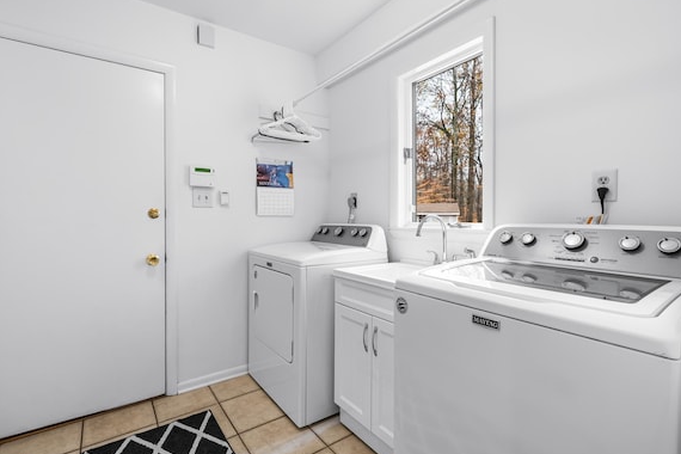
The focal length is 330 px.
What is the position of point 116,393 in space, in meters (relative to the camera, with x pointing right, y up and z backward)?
(-1.37, -1.02, -1.95)

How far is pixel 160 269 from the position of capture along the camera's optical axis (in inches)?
82.6

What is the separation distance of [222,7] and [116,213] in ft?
4.89

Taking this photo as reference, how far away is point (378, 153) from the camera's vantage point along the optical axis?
238 cm

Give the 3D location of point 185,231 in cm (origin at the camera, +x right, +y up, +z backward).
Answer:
(-104, -3, -218)

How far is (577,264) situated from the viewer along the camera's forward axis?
1195 mm

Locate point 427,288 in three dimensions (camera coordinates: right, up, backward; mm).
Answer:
(276, -199, -1086)

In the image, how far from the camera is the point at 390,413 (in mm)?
1510

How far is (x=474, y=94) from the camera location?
196 cm

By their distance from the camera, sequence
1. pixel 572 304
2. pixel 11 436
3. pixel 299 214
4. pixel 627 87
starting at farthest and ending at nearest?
pixel 299 214
pixel 11 436
pixel 627 87
pixel 572 304

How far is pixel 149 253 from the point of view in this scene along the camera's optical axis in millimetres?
2056

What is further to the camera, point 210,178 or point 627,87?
point 210,178

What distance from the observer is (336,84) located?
2749 millimetres

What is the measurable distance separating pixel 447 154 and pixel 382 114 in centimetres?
55

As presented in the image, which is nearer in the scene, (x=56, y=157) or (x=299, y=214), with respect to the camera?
(x=56, y=157)

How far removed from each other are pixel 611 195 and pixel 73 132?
2633 millimetres

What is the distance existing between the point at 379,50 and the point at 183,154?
4.56 ft

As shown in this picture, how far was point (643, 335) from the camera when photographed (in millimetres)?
685

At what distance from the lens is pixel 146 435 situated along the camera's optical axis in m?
1.73

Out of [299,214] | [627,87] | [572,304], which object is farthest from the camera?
[299,214]

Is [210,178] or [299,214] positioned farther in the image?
[299,214]

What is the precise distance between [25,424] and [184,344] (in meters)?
0.85

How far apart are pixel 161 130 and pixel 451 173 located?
6.07 ft
